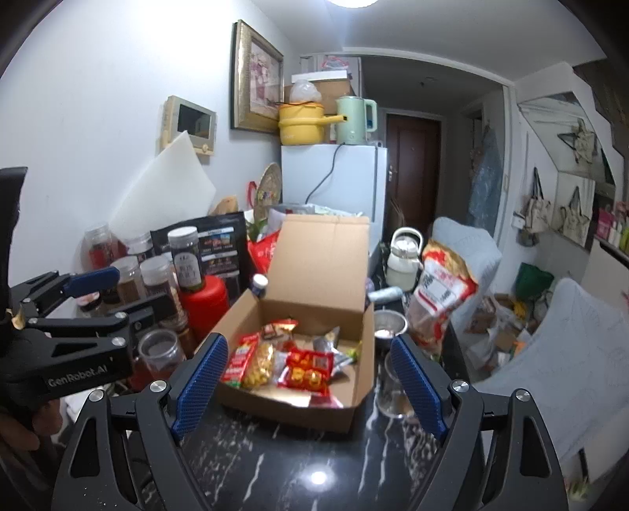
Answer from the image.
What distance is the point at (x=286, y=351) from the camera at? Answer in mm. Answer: 451 millimeters
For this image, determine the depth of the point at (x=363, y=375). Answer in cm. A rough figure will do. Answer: 33 centimeters
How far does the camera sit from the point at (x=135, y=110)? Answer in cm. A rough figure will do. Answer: 37 centimeters
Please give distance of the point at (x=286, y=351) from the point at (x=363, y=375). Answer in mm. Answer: 175 millimeters
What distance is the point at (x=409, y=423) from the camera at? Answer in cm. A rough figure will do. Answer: 33 centimeters
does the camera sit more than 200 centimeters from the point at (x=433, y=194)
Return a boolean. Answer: true
